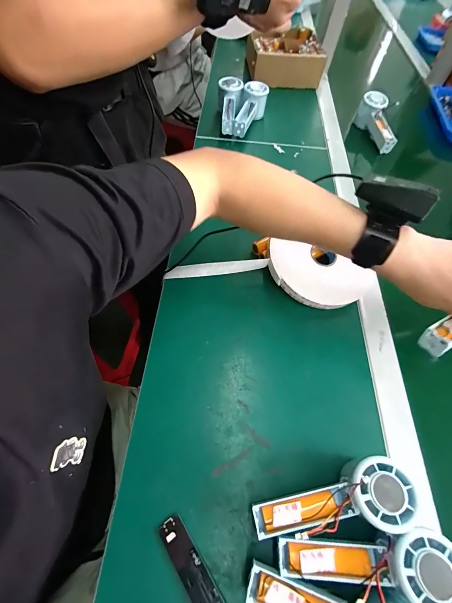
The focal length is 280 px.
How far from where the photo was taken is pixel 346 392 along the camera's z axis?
14.29 inches

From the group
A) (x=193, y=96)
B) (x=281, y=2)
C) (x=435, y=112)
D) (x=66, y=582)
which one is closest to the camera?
(x=281, y=2)

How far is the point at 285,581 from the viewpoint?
23.8cm

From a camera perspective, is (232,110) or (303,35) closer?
(232,110)

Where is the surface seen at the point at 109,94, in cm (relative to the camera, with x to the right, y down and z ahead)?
(-15.1, -26.8, 35.7)

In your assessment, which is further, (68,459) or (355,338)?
(355,338)

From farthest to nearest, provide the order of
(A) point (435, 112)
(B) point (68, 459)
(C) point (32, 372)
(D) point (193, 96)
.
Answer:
(D) point (193, 96)
(A) point (435, 112)
(B) point (68, 459)
(C) point (32, 372)

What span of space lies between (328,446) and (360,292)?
214mm

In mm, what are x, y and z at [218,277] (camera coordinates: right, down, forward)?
(-12, -37, 420)

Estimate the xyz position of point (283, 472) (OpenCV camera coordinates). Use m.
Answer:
(0.064, 0.190, 0.306)

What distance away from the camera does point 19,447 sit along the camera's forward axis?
0.565 feet

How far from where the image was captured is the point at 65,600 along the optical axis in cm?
33.7

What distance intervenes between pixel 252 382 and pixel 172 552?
0.609 feet

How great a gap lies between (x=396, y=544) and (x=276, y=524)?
102 mm

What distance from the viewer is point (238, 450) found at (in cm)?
31.5

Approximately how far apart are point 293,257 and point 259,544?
0.348 meters

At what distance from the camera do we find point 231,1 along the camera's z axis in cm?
26.5

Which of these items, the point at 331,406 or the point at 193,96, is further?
the point at 193,96

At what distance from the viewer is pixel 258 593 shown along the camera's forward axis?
0.779 feet

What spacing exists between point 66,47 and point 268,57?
63.2 cm

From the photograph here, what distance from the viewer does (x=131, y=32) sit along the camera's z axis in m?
0.266

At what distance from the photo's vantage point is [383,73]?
135.0 cm

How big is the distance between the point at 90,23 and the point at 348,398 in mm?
477
